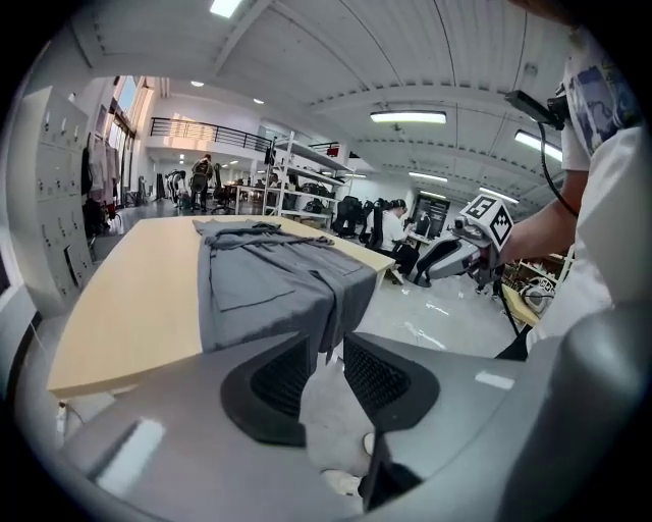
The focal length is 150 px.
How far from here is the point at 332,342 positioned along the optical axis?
13.83 inches

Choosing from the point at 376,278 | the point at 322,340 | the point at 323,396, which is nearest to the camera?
the point at 322,340

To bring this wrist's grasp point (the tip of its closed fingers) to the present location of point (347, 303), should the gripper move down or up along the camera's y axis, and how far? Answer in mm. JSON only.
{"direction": "down", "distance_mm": 58}

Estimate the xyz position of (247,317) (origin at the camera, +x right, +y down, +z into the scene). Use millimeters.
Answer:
(-120, 92, 218)

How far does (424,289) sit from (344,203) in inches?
86.98

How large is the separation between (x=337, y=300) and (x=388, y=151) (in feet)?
16.499

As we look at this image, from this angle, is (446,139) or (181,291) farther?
(446,139)

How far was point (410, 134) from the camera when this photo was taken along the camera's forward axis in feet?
8.344

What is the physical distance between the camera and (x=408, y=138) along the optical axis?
108.42 inches

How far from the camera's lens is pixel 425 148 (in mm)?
2758

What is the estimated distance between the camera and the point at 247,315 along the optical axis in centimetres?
22.1

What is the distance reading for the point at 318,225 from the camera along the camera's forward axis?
3.355 metres

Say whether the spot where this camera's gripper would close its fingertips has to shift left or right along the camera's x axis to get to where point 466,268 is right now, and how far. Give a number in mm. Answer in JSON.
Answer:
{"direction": "right", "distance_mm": 249}

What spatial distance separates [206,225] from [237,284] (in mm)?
487

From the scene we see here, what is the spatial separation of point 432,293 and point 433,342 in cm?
119.2

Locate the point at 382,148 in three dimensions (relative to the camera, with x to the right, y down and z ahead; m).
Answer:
(1.655, -3.116, 3.621)

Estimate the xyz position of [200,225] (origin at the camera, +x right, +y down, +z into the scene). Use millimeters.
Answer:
(-531, -144, 552)

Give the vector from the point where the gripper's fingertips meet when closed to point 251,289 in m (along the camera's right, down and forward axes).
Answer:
(-0.150, 0.006, 0.173)

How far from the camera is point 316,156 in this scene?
9.093 feet

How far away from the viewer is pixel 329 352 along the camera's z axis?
14.44 inches

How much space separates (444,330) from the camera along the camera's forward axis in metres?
1.375

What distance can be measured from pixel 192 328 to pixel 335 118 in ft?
13.575

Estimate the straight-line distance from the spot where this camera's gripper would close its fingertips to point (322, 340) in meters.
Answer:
0.273

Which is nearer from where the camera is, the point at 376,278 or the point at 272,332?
the point at 272,332

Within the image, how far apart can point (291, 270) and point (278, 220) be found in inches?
30.49

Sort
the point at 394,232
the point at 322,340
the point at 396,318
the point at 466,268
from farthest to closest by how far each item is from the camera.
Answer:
the point at 394,232 > the point at 396,318 > the point at 322,340 > the point at 466,268

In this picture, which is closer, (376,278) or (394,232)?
(376,278)
